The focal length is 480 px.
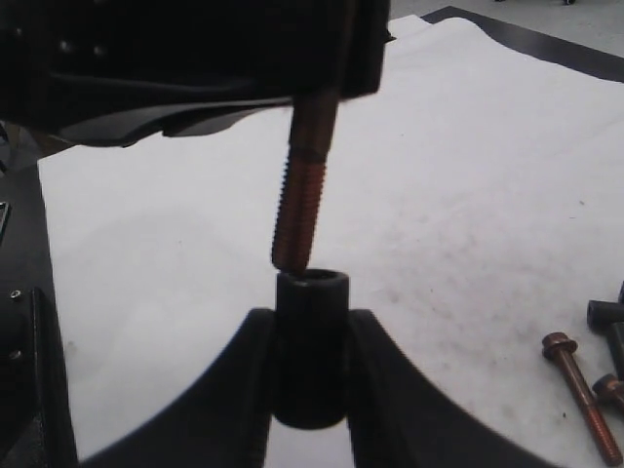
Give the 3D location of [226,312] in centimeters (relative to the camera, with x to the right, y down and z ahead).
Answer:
(-6.6, 7.8, 37.4)

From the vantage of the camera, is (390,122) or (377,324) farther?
(390,122)

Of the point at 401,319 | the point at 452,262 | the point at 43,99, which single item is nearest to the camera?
the point at 43,99

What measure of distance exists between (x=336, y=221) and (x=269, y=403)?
0.332 metres

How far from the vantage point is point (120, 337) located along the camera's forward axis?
1.229 ft

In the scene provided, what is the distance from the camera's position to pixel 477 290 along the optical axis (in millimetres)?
349

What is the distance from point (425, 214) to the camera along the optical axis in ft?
1.380

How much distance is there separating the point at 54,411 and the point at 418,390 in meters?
0.334

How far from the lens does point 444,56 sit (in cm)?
64.7

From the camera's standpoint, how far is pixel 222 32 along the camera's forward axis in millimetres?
100

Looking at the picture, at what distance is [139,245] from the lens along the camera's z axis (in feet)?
1.500

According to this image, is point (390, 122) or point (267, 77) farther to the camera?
point (390, 122)

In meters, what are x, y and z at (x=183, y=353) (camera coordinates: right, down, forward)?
(-0.094, 0.104, 0.353)

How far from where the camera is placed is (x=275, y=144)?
0.554 metres

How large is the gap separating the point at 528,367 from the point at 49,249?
1.442 ft

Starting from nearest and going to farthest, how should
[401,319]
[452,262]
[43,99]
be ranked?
[43,99] → [401,319] → [452,262]

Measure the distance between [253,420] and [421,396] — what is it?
0.028 metres

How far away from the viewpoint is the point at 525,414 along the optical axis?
277 millimetres

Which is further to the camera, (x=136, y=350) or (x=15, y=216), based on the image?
(x=15, y=216)

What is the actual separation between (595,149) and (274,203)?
0.305 m

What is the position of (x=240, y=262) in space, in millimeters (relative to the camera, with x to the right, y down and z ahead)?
(-62, 44, 415)

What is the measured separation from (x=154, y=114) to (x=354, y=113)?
0.476 meters

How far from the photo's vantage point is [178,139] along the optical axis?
1.976ft
